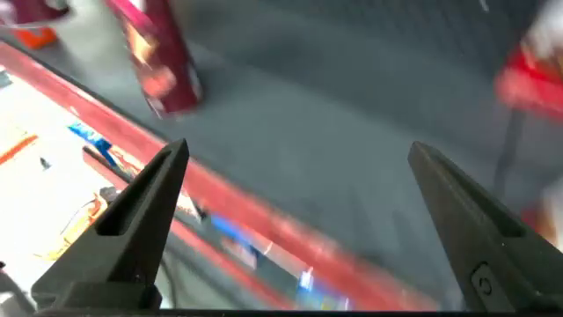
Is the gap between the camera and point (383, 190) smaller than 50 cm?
Yes.
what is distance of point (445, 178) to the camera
9.8 cm.
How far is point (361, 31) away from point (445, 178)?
39.5 cm.
